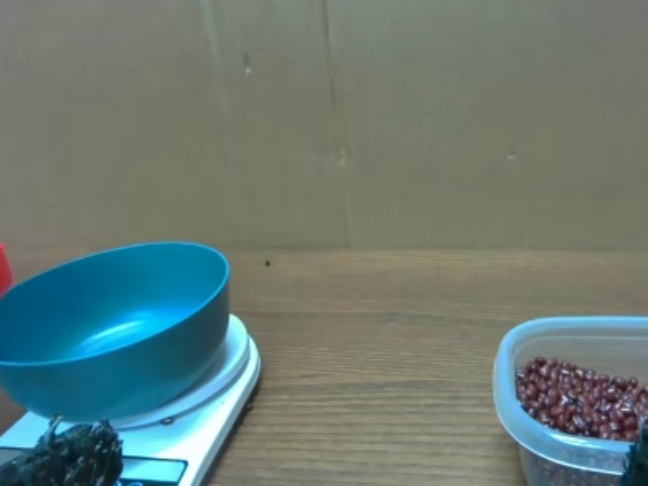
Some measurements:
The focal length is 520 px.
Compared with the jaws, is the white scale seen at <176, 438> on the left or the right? left
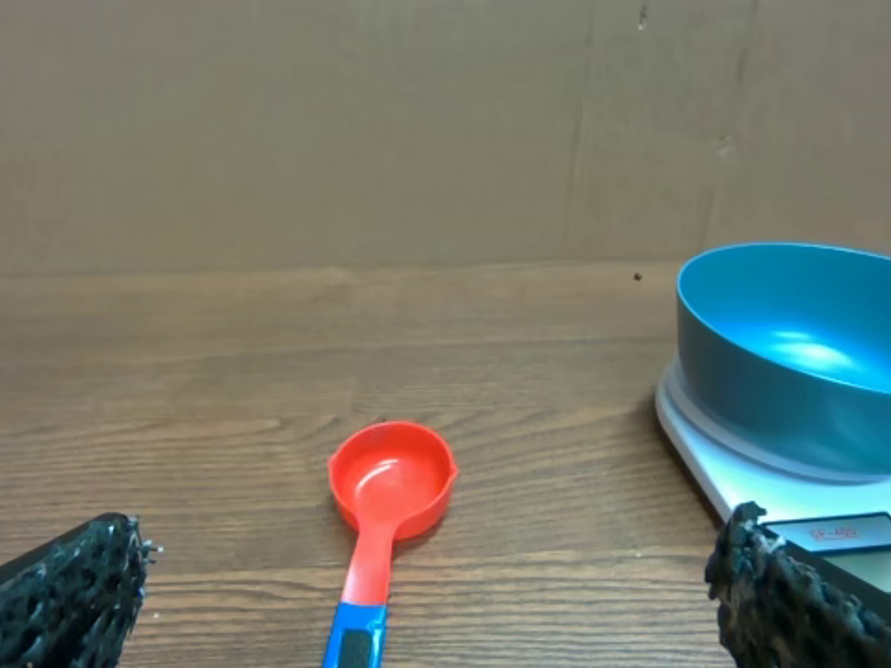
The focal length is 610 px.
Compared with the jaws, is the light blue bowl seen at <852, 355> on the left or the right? right
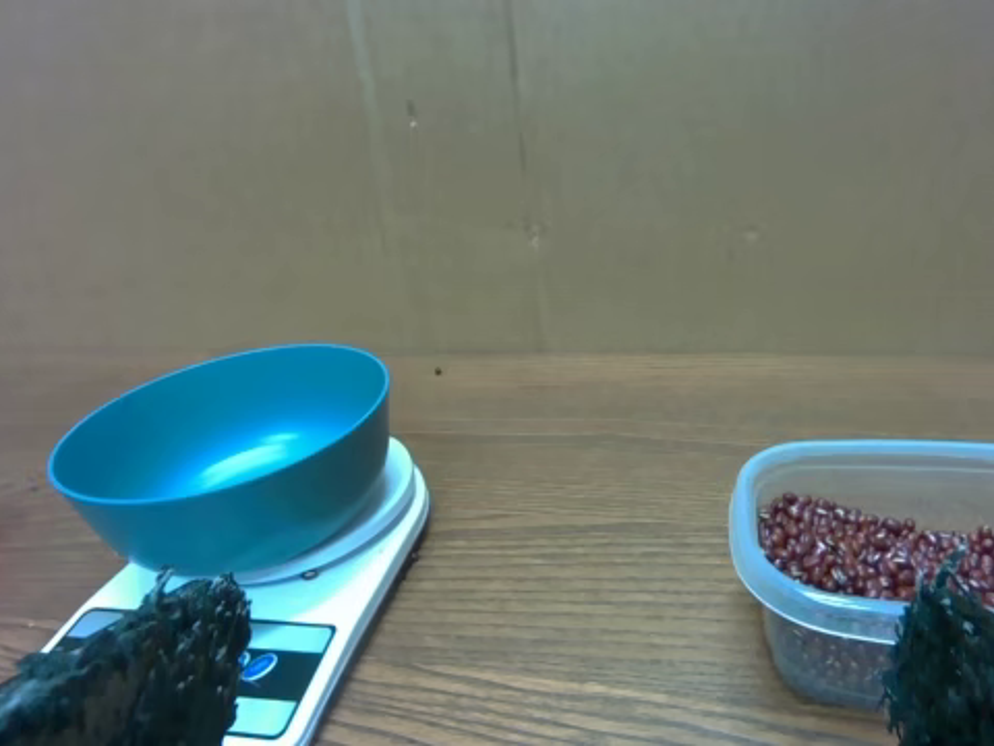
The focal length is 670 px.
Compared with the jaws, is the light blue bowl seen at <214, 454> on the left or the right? left
